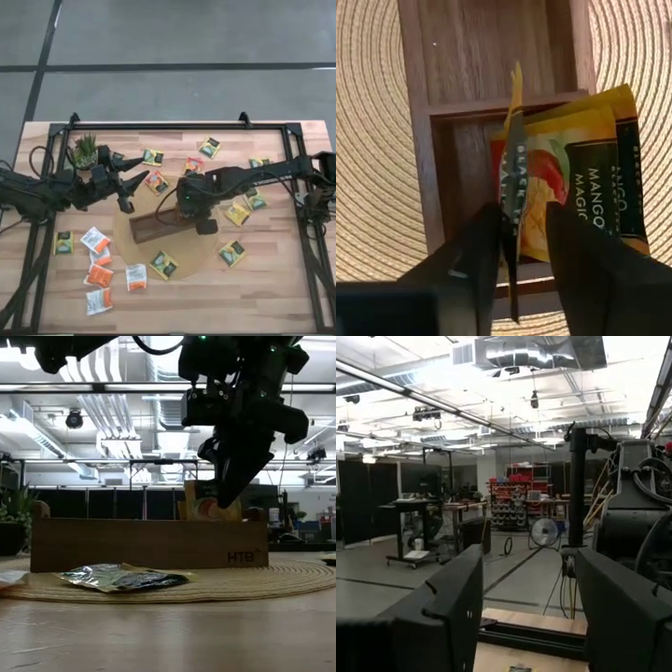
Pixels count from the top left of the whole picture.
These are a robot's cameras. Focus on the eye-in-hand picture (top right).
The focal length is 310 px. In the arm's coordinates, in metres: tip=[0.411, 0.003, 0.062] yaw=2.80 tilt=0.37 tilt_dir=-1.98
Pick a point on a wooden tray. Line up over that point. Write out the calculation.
Wooden tray: at (419, 111)
Spot straight below the gripper: (527, 217)
Error right in the image ≈ -0.044 m
Error up in the image ≈ 0.042 m
Image right, in the arm's axes = (cos(yaw), sin(yaw)) = (cos(2.80), sin(2.80)) = (-0.942, 0.335)
Image up, in the arm's axes = (-sin(yaw), cos(yaw)) = (-0.335, -0.942)
Move = error right × image right + error up × image up = -0.044 × (-0.942, 0.335) + 0.042 × (-0.335, -0.942) = (0.027, -0.054) m
New position = tip + move = (0.411, 0.003) + (0.027, -0.054) = (0.438, -0.051) m
Distance to move = √(0.027² + (-0.054)²) = 0.060 m
Already lined up (within 0.02 m)? 0.060 ≥ 0.02, so no
